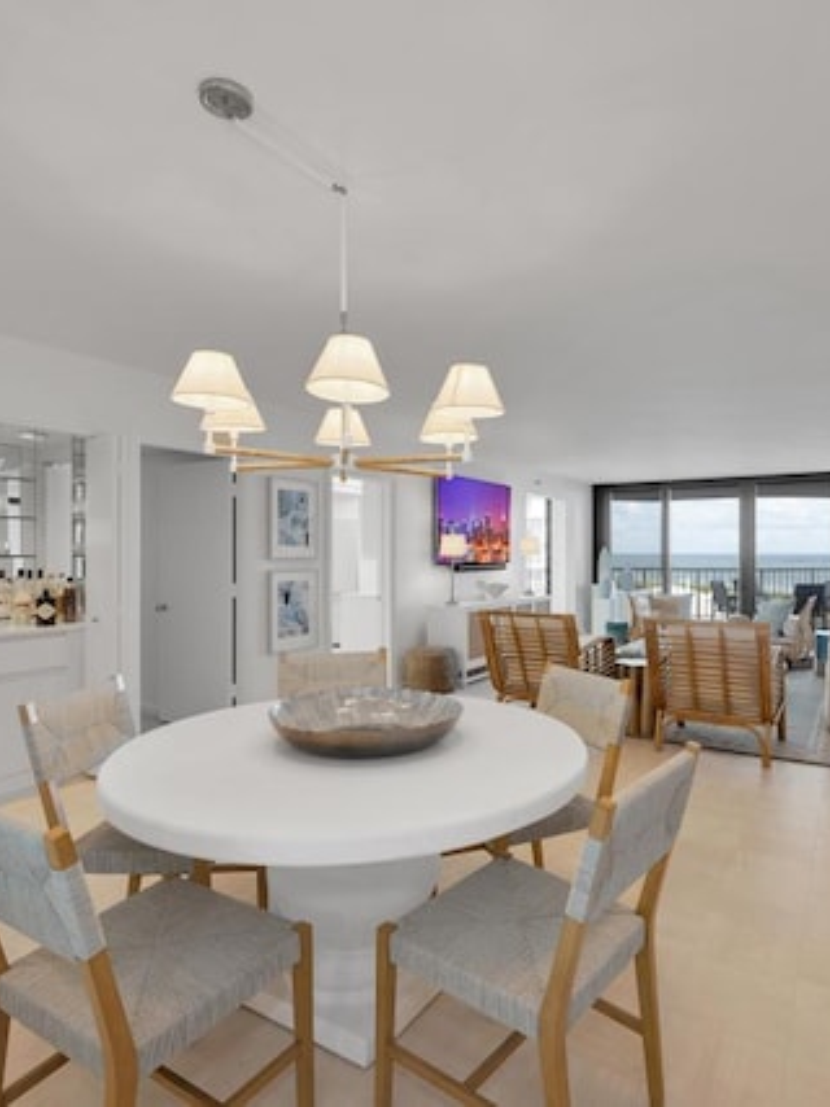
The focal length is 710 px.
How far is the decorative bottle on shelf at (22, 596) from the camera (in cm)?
381.8
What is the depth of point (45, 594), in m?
3.846
